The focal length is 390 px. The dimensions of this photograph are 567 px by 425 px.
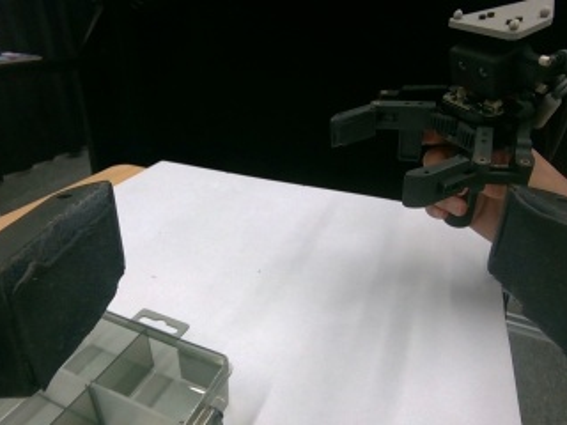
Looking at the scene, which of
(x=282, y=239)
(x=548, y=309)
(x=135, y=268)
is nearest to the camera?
(x=548, y=309)

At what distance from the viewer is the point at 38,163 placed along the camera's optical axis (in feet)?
8.311

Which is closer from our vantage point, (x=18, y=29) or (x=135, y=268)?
(x=135, y=268)

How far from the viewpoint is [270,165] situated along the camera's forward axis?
1.260m

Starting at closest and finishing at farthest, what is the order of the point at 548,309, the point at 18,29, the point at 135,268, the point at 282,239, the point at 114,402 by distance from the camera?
the point at 548,309, the point at 114,402, the point at 135,268, the point at 282,239, the point at 18,29

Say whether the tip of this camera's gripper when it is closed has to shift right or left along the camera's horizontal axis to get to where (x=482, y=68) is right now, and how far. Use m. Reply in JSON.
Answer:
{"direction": "right", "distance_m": 0.129}

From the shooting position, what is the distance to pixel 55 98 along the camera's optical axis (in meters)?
2.571

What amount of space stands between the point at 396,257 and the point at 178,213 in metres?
0.272

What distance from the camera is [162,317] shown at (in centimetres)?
27.5

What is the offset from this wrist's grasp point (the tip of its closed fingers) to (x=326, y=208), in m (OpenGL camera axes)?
(0.054, 0.001, -0.406)

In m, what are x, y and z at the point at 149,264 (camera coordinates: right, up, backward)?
(-0.137, -0.054, -0.392)

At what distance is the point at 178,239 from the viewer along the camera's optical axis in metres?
0.434

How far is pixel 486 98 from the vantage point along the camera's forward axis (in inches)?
10.53

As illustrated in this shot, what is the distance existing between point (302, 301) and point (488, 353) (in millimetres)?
152

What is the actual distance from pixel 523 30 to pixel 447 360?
229 mm

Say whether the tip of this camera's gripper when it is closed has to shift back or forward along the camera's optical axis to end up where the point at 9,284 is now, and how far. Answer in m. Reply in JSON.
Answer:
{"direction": "back", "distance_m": 0.054}

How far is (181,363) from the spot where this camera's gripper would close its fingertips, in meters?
0.197

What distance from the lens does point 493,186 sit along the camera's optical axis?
0.261 metres

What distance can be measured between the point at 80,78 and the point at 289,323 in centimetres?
144.3

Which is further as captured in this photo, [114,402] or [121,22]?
[121,22]

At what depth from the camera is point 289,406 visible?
253 mm

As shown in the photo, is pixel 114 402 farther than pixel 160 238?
No

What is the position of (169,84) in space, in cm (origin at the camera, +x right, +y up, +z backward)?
(-40.4, 45.4, -135.1)

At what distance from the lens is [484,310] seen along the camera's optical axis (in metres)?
0.337

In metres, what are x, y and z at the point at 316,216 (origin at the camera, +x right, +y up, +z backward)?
(0.042, -0.006, -0.492)

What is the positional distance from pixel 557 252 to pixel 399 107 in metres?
0.243

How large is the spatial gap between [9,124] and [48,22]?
0.719m
